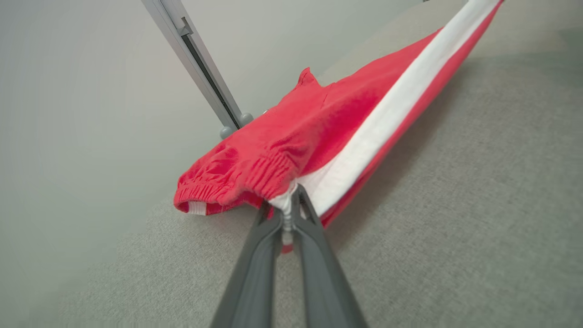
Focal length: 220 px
which nearer the surface at column 270, row 81 vs the surface at column 119, row 198	The surface at column 119, row 198.
the surface at column 500, row 33 z-depth	11 inches.
camera range to the surface at column 447, row 274	5 inches.
